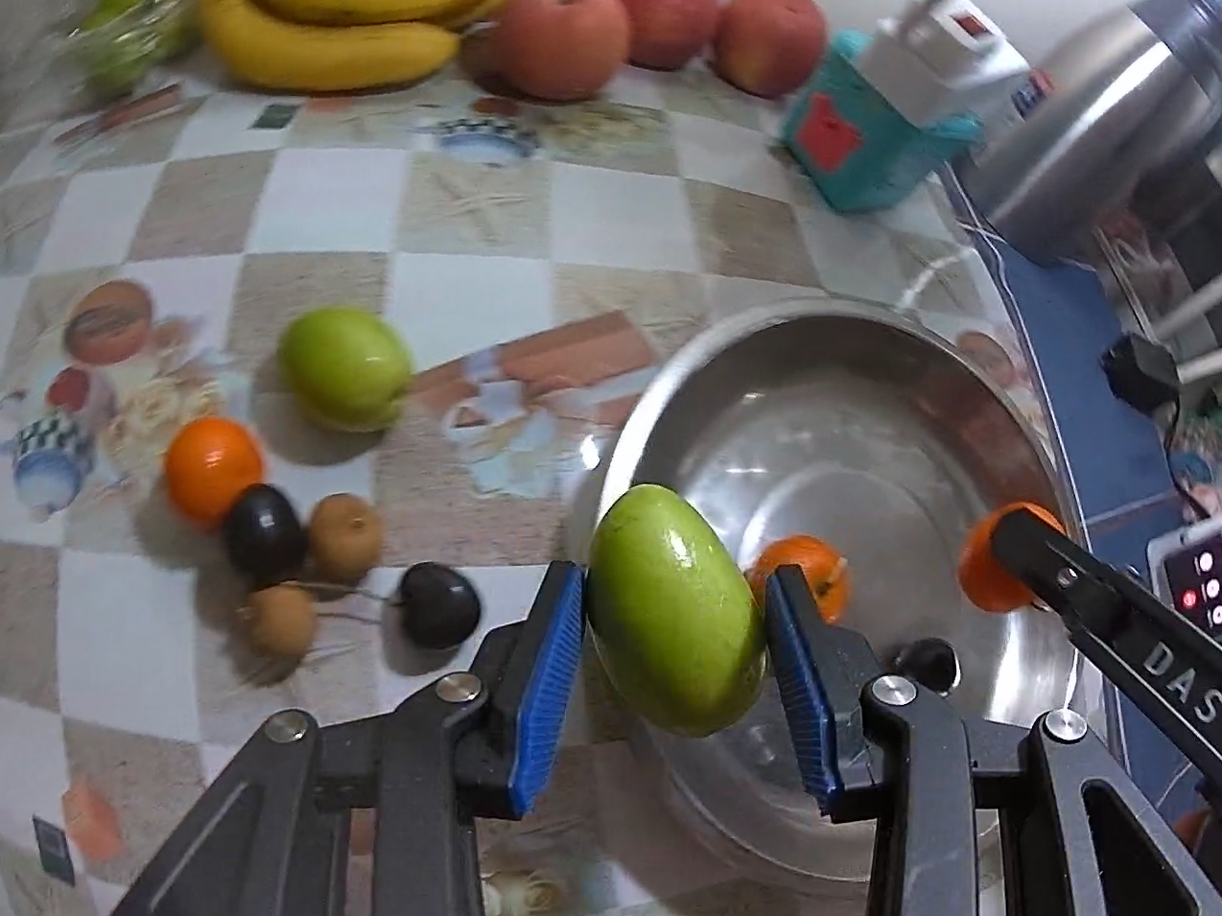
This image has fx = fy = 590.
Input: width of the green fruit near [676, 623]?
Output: Approximately 1.3 in.
